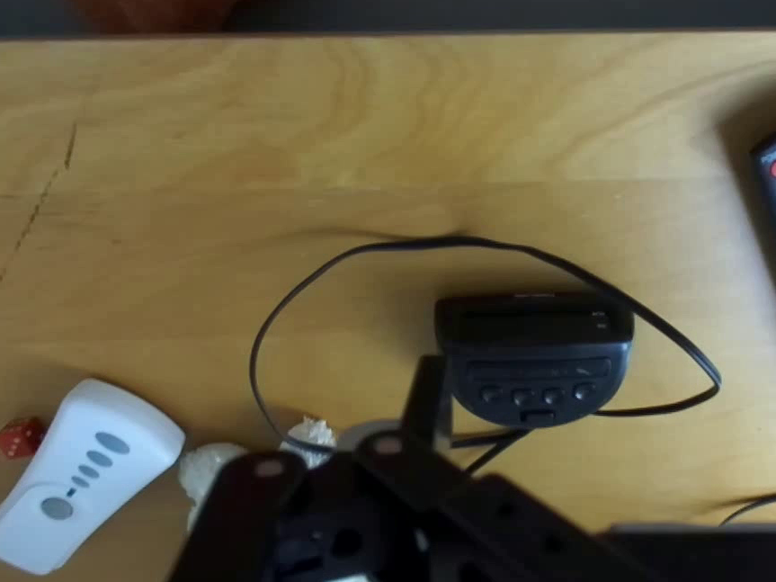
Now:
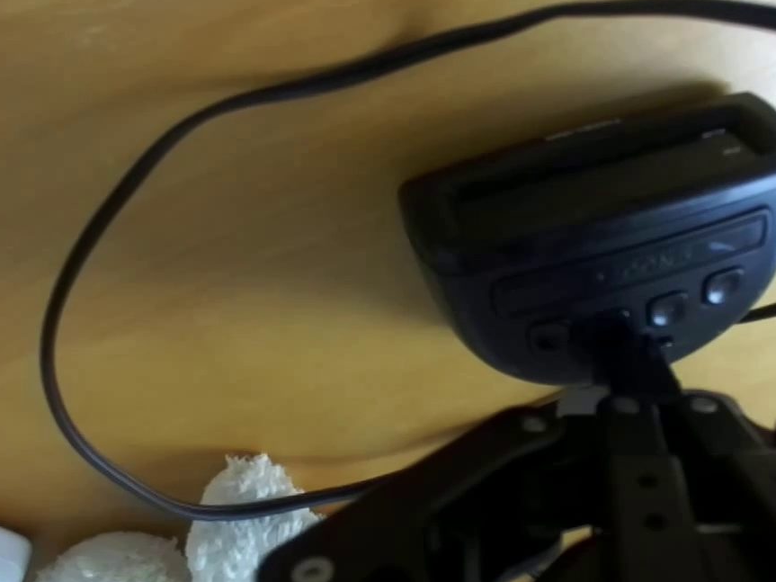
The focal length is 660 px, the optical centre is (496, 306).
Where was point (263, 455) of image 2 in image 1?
[323, 421]
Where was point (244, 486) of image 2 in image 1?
[311, 434]
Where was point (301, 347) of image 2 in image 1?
[362, 367]
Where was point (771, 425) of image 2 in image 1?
[624, 486]
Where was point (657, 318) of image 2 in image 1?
[547, 399]
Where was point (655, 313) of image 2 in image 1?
[546, 396]
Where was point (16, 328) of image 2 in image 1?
[227, 321]
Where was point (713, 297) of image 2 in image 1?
[578, 396]
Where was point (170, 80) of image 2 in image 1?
[344, 228]
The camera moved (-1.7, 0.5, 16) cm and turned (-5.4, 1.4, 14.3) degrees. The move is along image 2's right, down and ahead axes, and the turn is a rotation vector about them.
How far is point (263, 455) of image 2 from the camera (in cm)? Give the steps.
Match in image 1: (323, 421)
Lens distortion: small
With the camera's turn undone = (323, 421) rotated by (5.4, -1.4, -14.3) degrees = (334, 400)
Disparity in x = 334 - 263 = 71 px
Pixels from centre = 334 - 496 = -162 px
Depth = (focal length * move right - pixels from centre * move ahead) / disparity = (660 * (-1.7) - (-162) * 16) / 71 = (-1122 - (-2592)) / 71 = 1470 / 71 = 20.7 cm
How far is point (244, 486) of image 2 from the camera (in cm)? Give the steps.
Match in image 1: (311, 434)
Lens distortion: small
With the camera's turn undone = (311, 434) rotated by (5.4, -1.4, -14.3) degrees = (326, 415)
Disparity in x = 326 - 244 = 82 px
Pixels from centre = 326 - 496 = -170 px
Depth = (focal length * move right - pixels from centre * move ahead) / disparity = (660 * (-1.7) - (-170) * 16) / 82 = (-1122 - (-2720)) / 82 = 1598 / 82 = 19.5 cm
